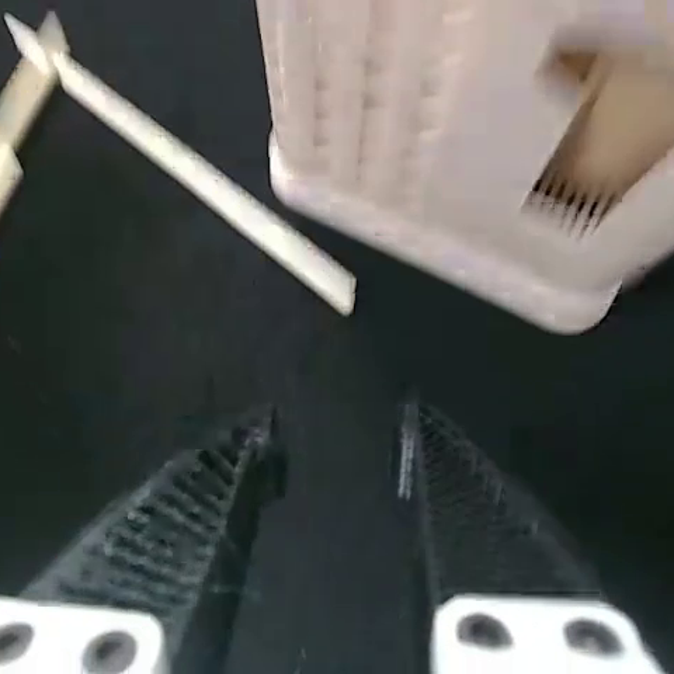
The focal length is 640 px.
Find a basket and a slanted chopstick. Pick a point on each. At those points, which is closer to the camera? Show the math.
Basket: at (441, 139), depth ≈ 18.1 cm
Slanted chopstick: at (202, 174), depth ≈ 23.8 cm
Compare the depths: 18.1 < 23.8
Closer to the camera: basket
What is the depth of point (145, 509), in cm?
10.1
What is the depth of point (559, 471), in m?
0.212
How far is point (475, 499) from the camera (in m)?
0.105
